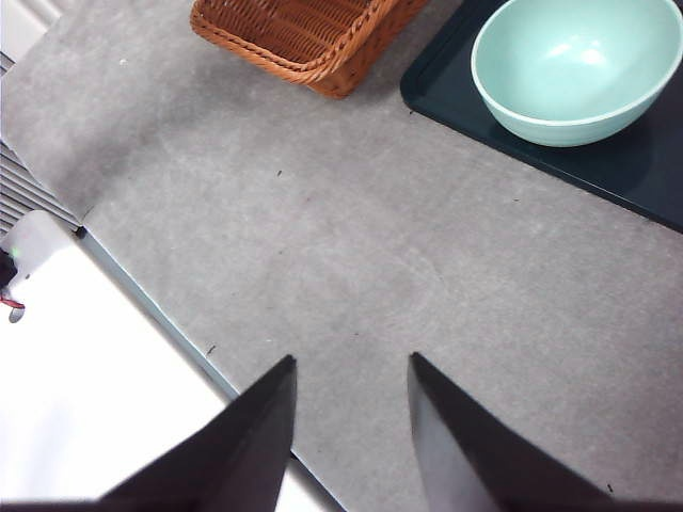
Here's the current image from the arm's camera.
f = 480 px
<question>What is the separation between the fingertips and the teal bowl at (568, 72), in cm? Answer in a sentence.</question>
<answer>The Euclidean distance from the gripper fingertips to the teal bowl at (568, 72) is 32.2 centimeters.</answer>
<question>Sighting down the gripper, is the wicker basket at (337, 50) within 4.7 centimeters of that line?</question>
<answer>no</answer>
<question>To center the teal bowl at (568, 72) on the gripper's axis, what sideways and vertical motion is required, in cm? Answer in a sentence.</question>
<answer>To line the gripper up with the teal bowl at (568, 72) in its own frame, it should move 15.8 centimeters right and 6.9 centimeters up.</answer>
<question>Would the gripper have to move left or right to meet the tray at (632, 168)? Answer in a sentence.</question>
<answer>Aligning the TCP with the tray at (632, 168) requires a shift to the right.</answer>
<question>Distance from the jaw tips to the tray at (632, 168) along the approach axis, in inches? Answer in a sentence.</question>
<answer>For the fingertips to be even with the tray at (632, 168), the arm must advance 8.1 inches.</answer>
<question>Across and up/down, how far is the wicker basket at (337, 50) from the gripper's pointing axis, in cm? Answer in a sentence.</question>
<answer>The alignment correction needed for the wicker basket at (337, 50) in the tool frame is 0.9 centimeters left and 8.4 centimeters up.</answer>
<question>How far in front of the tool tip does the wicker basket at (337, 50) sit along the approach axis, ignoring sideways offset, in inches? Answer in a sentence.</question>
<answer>Depth-wise, along the approach, the wicker basket at (337, 50) lies in front of the fingers by 11.3 inches.</answer>
